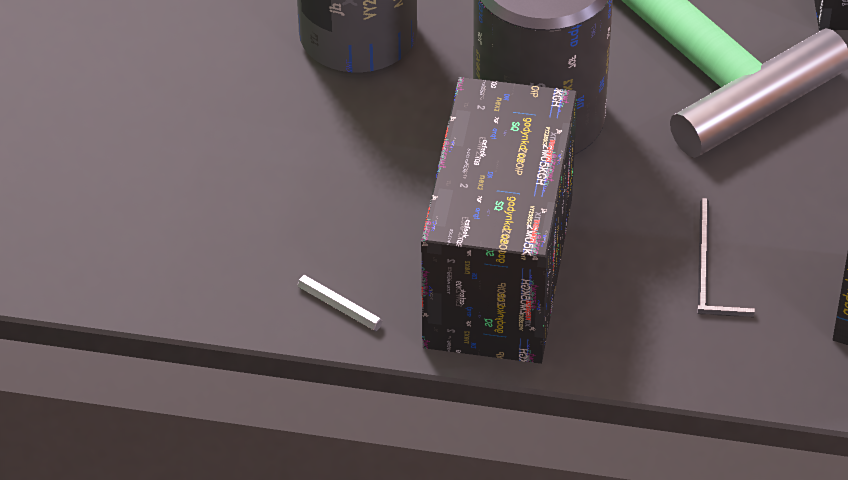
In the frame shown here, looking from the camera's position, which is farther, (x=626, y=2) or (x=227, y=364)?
(x=626, y=2)

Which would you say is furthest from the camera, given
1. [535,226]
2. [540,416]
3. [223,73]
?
[223,73]

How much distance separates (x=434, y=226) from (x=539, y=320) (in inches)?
2.98

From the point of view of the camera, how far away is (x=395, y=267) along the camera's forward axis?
143.5cm

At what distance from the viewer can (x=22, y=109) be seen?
151.3 cm

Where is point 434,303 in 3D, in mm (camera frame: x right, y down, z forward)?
(5, 32, 1368)

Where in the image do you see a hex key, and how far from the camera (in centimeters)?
(704, 272), 142.5 centimeters

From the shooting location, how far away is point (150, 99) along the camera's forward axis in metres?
1.517

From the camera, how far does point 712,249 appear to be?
1441 mm

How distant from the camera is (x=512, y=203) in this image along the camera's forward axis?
53.09 inches

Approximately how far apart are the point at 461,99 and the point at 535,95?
39 millimetres

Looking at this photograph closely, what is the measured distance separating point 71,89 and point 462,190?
11.12 inches

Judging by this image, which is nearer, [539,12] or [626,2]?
[539,12]

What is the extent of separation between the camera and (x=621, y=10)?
156.2 centimetres

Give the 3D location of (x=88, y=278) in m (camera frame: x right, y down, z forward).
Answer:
(-0.178, 0.020, 1.431)

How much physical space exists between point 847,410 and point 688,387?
8.1cm

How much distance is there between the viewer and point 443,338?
1.388 meters

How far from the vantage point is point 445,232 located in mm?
1336
